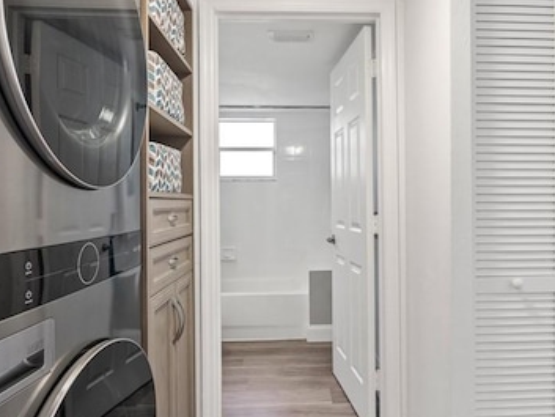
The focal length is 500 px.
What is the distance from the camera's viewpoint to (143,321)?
4.97ft

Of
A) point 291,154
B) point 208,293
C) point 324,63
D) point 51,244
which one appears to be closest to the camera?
point 51,244

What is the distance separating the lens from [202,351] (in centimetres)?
232

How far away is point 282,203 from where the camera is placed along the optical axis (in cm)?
478

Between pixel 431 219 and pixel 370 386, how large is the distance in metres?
1.08

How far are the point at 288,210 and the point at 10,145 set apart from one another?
13.2ft

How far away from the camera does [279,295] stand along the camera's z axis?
4.32 metres

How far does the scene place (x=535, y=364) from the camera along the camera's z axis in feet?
5.68

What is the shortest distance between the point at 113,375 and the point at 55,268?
335 millimetres

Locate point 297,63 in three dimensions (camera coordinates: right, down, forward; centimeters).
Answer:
(15, -103, 352)

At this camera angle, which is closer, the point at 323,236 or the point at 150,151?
the point at 150,151

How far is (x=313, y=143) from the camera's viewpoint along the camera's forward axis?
187 inches

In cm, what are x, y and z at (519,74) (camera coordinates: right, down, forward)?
(86, -48, 172)

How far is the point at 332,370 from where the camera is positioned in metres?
3.48

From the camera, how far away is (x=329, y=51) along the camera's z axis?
325cm

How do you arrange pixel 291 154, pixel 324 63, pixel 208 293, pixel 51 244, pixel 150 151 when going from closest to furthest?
1. pixel 51 244
2. pixel 150 151
3. pixel 208 293
4. pixel 324 63
5. pixel 291 154

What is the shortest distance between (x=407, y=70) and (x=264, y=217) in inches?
108

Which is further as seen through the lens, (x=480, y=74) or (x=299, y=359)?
(x=299, y=359)

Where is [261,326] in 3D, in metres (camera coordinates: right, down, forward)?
(-0.13, 1.02, 4.32)

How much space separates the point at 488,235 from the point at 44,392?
144 centimetres

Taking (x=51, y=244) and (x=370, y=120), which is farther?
(x=370, y=120)

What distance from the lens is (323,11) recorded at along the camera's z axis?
2.32 m

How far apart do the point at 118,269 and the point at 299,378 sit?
2.35 m
